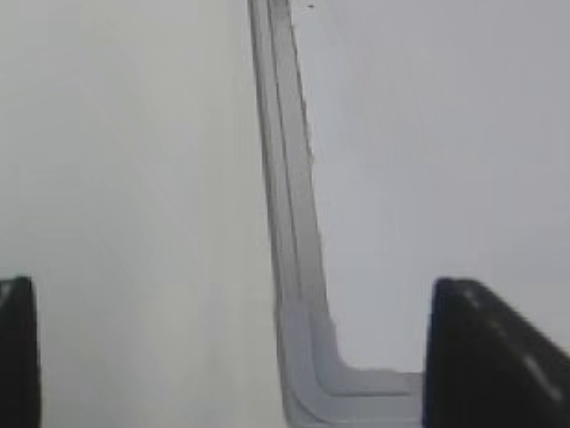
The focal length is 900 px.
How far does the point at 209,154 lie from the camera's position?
418 millimetres

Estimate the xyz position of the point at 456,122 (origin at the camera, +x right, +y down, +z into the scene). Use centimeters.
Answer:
(8.0, -4.3, 43.3)

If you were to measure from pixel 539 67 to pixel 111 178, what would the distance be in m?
0.214

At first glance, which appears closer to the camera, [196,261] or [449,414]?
[449,414]

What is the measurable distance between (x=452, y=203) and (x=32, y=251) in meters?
0.184

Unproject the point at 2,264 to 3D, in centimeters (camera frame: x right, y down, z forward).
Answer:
(-12.0, 2.2, 38.3)

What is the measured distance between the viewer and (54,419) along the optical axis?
0.353 m

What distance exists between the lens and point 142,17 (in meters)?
0.457

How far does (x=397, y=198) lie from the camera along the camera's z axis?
410 millimetres

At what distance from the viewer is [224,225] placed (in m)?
0.399

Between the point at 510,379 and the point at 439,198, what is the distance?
0.320 meters

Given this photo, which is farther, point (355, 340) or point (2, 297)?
point (355, 340)

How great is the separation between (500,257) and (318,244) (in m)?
0.076

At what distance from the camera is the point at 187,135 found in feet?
1.382

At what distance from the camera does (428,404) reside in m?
0.122

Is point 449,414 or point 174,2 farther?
point 174,2

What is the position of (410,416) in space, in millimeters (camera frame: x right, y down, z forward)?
(46, 75, 361)

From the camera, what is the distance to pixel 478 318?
108 mm

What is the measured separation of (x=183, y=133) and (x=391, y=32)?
4.77 inches

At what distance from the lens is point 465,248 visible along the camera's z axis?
40.0cm

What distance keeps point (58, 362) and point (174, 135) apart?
0.118m
